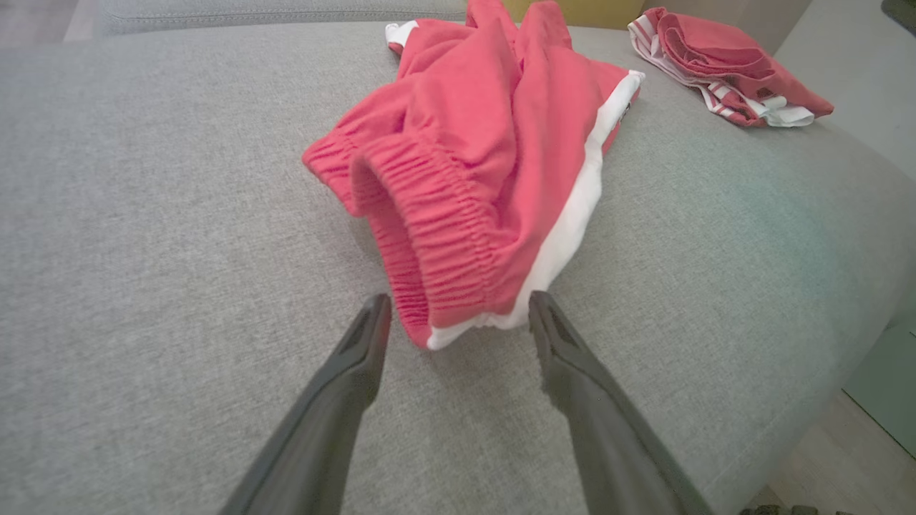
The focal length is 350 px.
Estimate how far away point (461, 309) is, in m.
0.10
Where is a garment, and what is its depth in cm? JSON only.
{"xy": [500, 143], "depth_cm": 10.6}
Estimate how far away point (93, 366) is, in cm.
10.6
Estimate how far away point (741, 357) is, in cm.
16.9
